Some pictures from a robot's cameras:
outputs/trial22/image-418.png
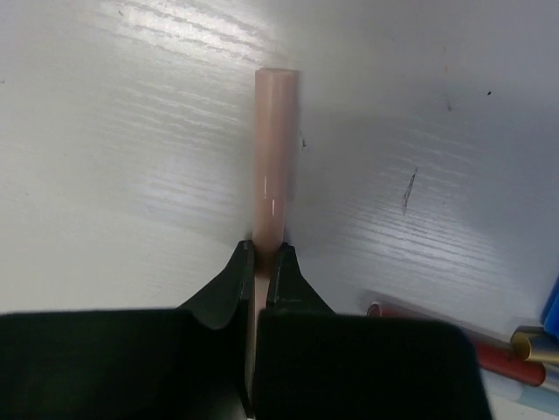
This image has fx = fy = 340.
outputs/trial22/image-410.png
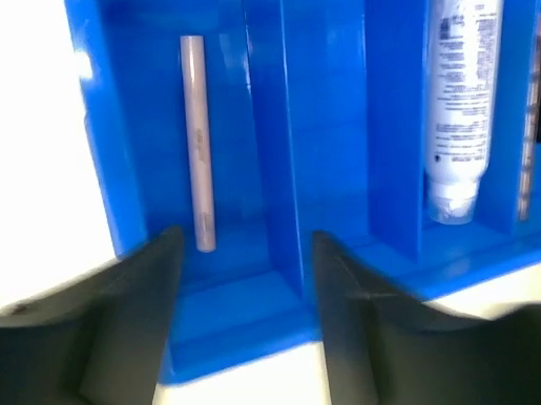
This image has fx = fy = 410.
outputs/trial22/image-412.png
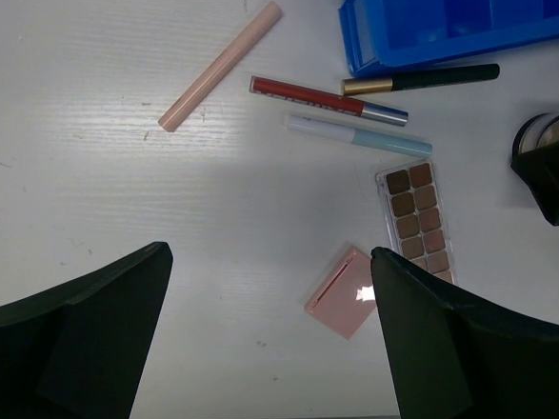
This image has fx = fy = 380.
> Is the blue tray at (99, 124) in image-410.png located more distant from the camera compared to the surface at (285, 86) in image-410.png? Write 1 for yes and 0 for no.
0
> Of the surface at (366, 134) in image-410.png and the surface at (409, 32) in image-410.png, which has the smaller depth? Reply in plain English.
The surface at (409, 32) in image-410.png is closer.
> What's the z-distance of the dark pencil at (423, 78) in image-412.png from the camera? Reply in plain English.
Looks like 300 millimetres.
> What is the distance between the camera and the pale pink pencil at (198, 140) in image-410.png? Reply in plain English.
I'd say 236 millimetres.
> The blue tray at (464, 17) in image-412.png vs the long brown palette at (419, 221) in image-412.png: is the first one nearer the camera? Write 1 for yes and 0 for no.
1
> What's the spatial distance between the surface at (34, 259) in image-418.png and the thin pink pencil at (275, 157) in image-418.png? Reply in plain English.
129 millimetres
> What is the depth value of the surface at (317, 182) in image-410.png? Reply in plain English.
It's roughly 289 millimetres from the lens.
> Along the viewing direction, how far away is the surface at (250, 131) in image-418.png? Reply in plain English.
126 millimetres.
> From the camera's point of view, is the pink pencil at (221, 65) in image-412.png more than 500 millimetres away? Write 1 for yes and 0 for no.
0
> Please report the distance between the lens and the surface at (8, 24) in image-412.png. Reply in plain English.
Close to 282 millimetres.
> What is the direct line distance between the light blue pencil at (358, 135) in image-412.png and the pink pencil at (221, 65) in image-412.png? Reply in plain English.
Best guess: 125 millimetres.
